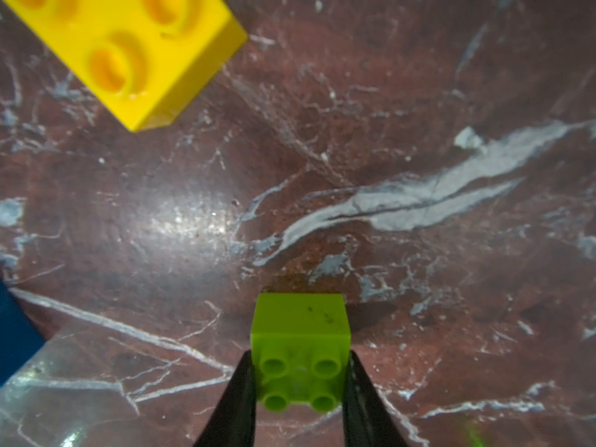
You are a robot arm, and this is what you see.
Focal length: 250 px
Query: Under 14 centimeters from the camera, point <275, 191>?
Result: yep
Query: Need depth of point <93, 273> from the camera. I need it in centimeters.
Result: Its depth is about 9.4 centimeters.
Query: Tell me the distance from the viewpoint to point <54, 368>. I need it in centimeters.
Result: 11.4 centimeters or so.
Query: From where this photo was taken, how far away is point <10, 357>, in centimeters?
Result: It's 9.5 centimeters away.
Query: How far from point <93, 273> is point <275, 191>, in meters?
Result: Close to 0.076 meters.
